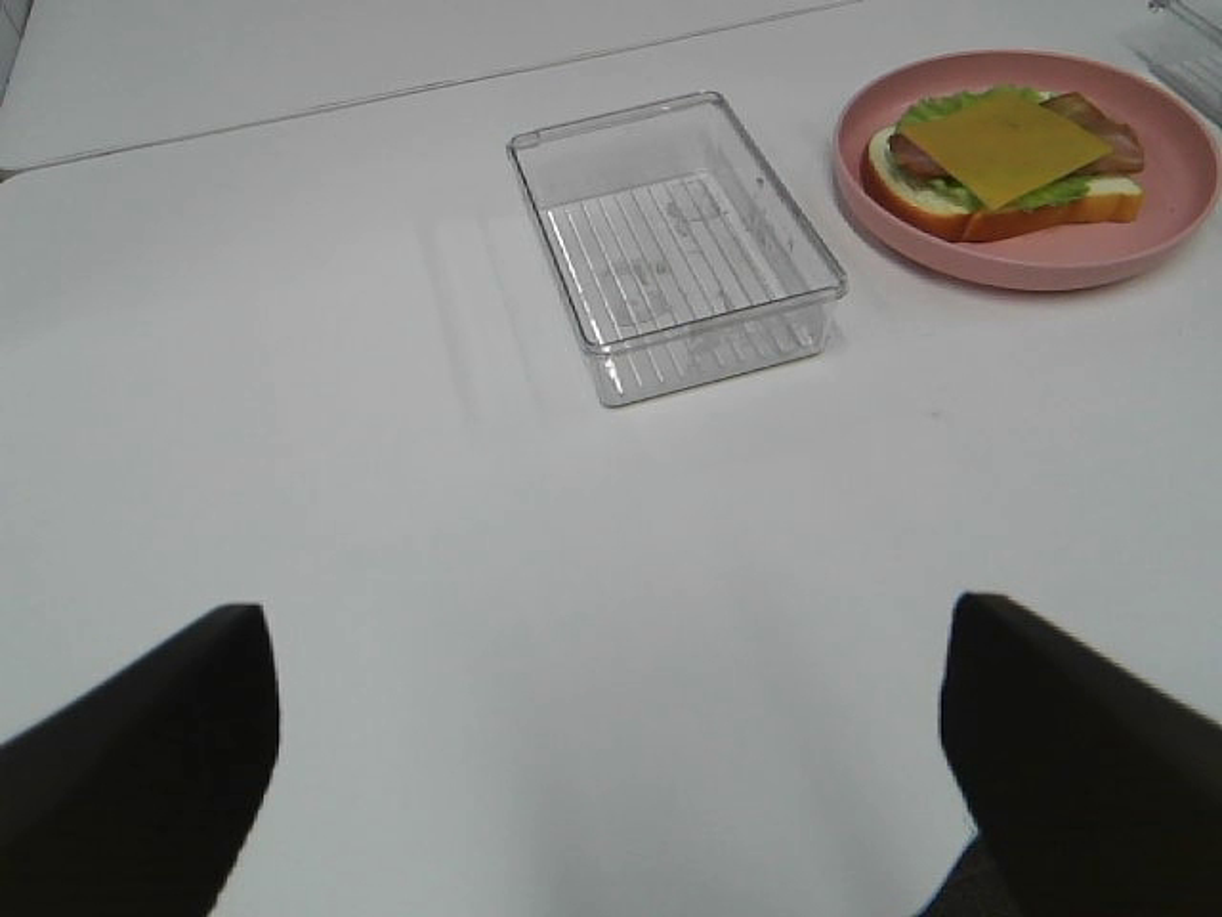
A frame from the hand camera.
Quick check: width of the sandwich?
153 millimeters
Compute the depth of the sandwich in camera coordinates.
533 millimeters
